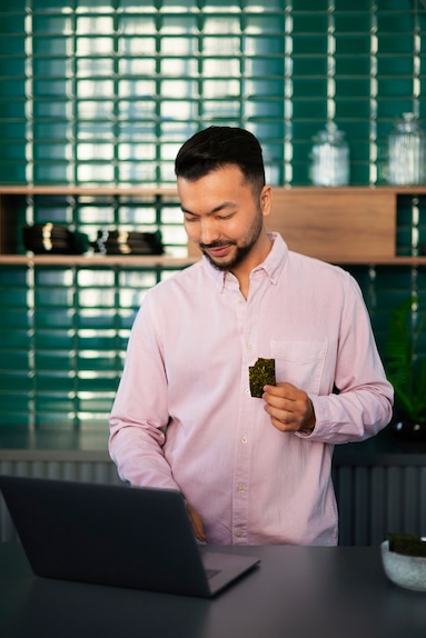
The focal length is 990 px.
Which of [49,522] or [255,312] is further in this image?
[255,312]

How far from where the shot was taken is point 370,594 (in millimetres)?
1690

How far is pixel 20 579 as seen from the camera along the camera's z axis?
1.78 meters

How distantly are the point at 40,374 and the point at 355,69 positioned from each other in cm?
186

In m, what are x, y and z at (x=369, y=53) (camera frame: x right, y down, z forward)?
(0.66, -1.11, 4.15)

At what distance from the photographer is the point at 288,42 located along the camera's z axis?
4.17 m

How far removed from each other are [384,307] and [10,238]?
1601mm

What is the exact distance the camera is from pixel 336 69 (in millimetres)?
4164

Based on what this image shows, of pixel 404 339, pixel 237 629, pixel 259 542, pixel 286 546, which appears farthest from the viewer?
pixel 404 339

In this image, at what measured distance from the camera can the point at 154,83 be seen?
421 centimetres

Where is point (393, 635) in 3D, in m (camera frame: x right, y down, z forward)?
(0.27, 0.48, 1.51)

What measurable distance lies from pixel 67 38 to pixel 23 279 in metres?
1.04

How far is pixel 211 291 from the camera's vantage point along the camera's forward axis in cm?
246

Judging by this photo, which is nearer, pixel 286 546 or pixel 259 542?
pixel 286 546

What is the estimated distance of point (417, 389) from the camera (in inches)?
155

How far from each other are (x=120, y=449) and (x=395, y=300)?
217cm

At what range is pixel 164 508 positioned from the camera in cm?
160

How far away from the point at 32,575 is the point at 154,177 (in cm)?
266

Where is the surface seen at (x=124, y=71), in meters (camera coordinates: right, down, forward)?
(-0.38, -1.05, 4.22)

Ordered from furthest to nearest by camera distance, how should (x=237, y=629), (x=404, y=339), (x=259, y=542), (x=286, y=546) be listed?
(x=404, y=339), (x=259, y=542), (x=286, y=546), (x=237, y=629)

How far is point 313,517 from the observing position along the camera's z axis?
2371 mm

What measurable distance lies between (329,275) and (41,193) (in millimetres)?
1961

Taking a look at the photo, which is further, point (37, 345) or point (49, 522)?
point (37, 345)
